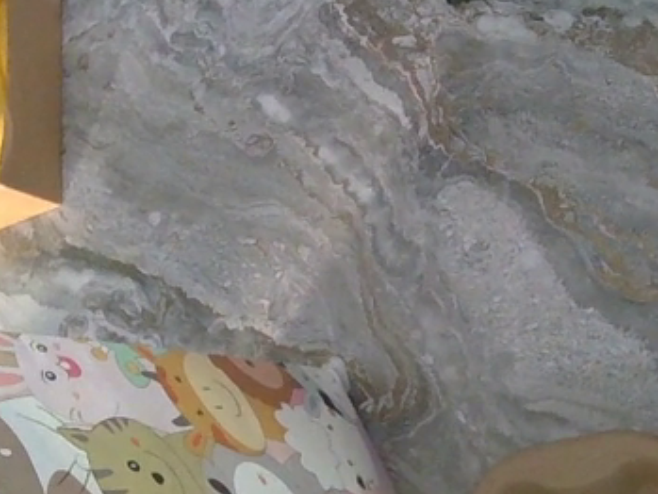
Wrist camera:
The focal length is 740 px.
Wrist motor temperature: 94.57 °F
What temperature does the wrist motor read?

94.57 °F

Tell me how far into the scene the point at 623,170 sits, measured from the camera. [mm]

roughly 366 mm

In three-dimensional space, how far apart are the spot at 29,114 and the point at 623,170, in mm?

roughly 423 mm

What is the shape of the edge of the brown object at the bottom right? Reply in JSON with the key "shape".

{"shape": "curved"}

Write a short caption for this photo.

Cartoon animal print on a grey, stone-patterned surface

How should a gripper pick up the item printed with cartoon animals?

Gently, without squeezing too hard

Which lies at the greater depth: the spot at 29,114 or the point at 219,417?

the spot at 29,114

